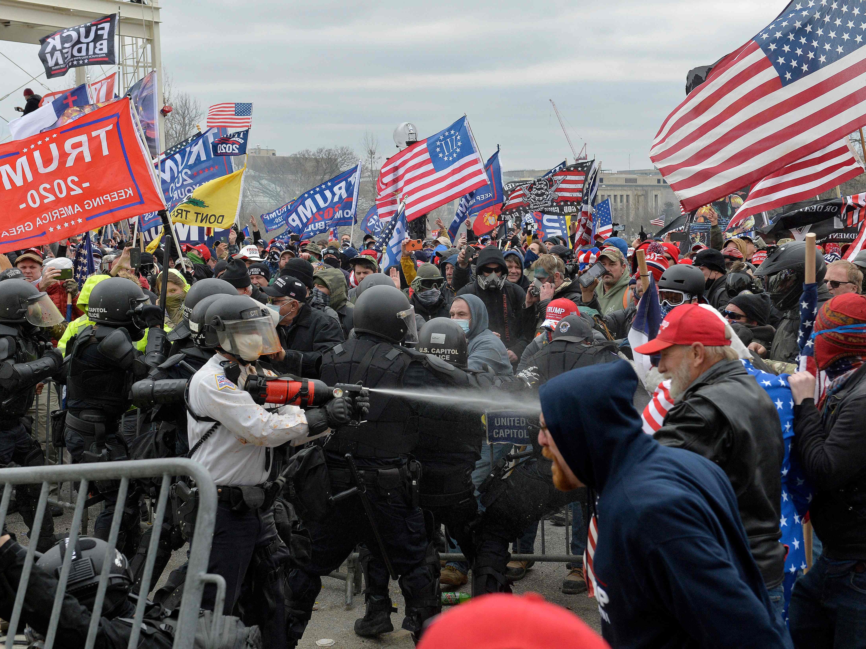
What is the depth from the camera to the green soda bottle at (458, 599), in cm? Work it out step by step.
Opposite edges: (441, 598), (470, 598)
Actual size across the view: about 23.1 cm
Size in the image = 470 - 441 = 29 px
Focal length: about 790 px
Distance from the camera = focal length * actual size / size in the image = 790 * 23.1 / 29 = 629.3 cm
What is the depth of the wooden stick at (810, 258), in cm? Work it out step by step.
Opposite edges: (811, 232), (810, 283)
Actual size across the view: about 24.6 cm
Size in the image = sqrt((811 - 810)^2 + (283 - 232)^2) = 51 px
Distance from the camera = focal length * actual size / size in the image = 790 * 24.6 / 51 = 381.1 cm
